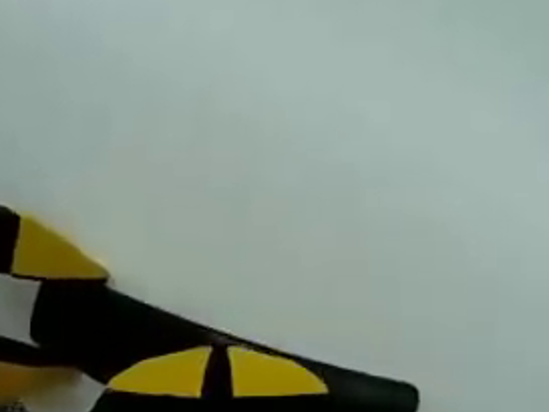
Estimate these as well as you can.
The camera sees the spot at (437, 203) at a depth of 143 millimeters.
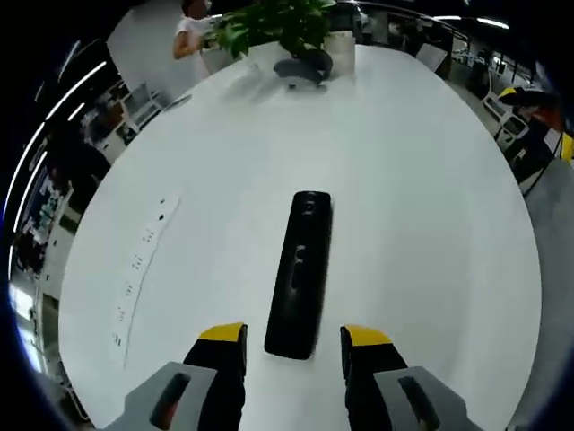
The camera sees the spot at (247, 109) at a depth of 336 millimeters.
